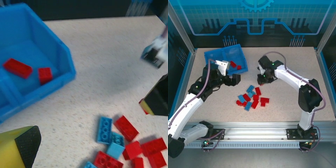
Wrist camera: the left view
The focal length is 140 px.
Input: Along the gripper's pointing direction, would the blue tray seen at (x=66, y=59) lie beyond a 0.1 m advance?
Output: Yes.
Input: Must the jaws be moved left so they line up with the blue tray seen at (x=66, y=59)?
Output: Yes.
